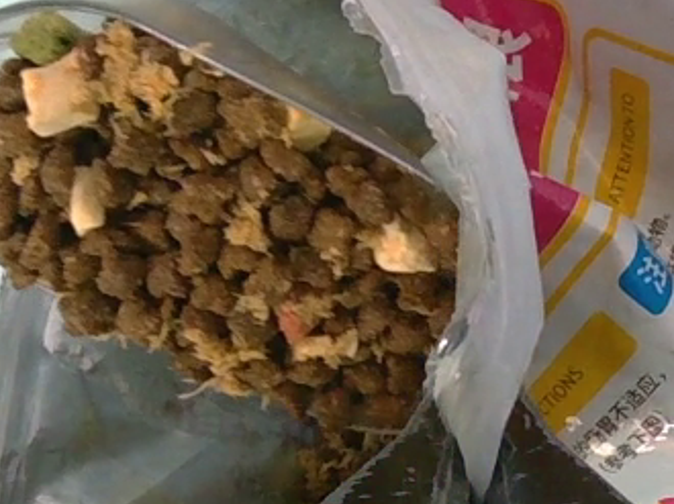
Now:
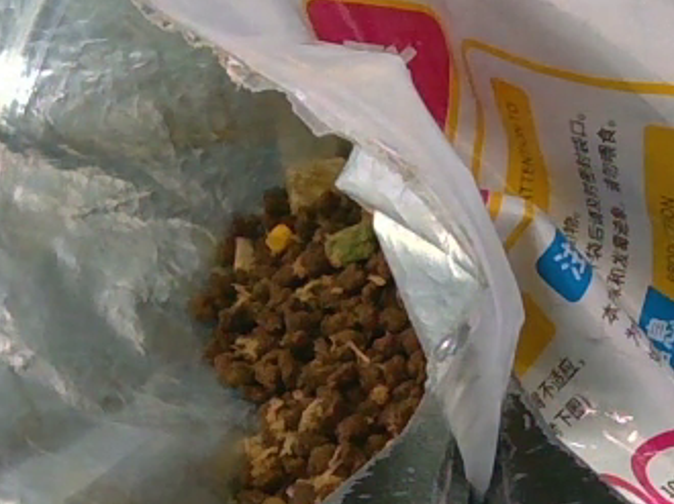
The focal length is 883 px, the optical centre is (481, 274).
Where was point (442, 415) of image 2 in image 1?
moved
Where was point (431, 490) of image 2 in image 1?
on the gripper
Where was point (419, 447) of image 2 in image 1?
on the gripper
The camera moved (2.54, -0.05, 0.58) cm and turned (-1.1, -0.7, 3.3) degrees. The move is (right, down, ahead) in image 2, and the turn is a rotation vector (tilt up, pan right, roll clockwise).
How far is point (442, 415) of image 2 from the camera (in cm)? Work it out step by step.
Same point in image 1: it moved, so can't triangulate
Depth ~ 11.4 cm
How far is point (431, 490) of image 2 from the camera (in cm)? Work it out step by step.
Same point in image 1: it moves with the camera, so can't triangulate
Depth ~ 9.0 cm
